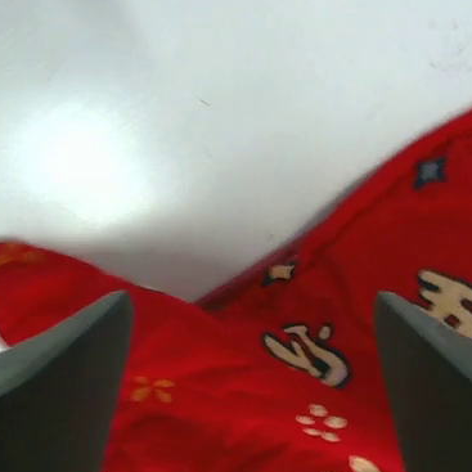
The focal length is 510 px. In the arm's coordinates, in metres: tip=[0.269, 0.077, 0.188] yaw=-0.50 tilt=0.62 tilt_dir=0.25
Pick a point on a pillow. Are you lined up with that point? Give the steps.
Pillow: at (251, 434)
Spot straight below the gripper: (111, 147)
Offset right in the picture ≈ 0.039 m
Offset up in the picture ≈ -0.152 m
Picture right, in the arm's axes = (cos(yaw), sin(yaw)) = (cos(-0.50), sin(-0.50)) = (0.878, -0.479)
Picture up, in the arm's axes = (-sin(yaw), cos(yaw)) = (0.479, 0.878)
Move = offset right × picture right + offset up × picture up = 0.039 × (0.878, -0.479) + (-0.152) × (0.479, 0.878) = (-0.039, -0.152) m
New position = tip + move = (0.269, 0.077) + (-0.039, -0.152) = (0.230, -0.075) m
Distance to move = √((-0.039)² + (-0.152)²) = 0.157 m
Lined up (within 0.02 m)? 0.157 ≥ 0.02, so no
